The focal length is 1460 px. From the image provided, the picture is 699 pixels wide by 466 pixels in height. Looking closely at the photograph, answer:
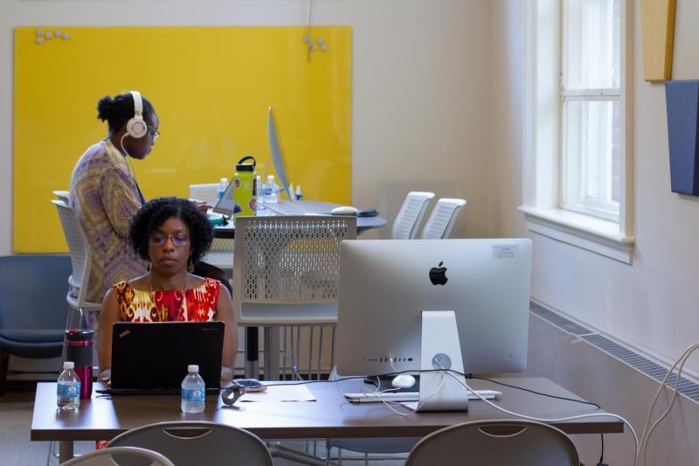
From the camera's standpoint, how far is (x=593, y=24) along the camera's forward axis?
6.73m

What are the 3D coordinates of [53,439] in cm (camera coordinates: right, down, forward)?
(-70, 49, 344)

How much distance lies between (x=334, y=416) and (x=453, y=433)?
555 mm

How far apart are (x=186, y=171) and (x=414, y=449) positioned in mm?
5722

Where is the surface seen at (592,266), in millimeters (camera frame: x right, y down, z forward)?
(1018, 139, 6091)

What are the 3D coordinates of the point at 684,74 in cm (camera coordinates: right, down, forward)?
(108, -51, 471)

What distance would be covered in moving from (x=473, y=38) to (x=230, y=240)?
2.14 m

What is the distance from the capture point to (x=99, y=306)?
240 inches

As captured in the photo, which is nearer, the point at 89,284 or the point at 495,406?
the point at 495,406

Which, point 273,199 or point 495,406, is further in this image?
point 273,199

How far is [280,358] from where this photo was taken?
8745 millimetres

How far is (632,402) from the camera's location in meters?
5.08

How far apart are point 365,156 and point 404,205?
1091 mm

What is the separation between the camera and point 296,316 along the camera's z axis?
5.81 m

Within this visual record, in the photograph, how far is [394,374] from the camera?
4.06m

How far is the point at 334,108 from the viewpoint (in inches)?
346

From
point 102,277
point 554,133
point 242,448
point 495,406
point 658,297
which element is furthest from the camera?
point 554,133

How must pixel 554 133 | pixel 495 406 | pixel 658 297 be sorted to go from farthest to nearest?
pixel 554 133 → pixel 658 297 → pixel 495 406

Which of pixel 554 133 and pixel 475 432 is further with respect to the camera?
pixel 554 133

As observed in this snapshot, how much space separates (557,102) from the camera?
7.27 m

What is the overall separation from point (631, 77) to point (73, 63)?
421 cm

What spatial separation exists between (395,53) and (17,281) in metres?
2.61

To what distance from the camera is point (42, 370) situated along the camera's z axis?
852 centimetres
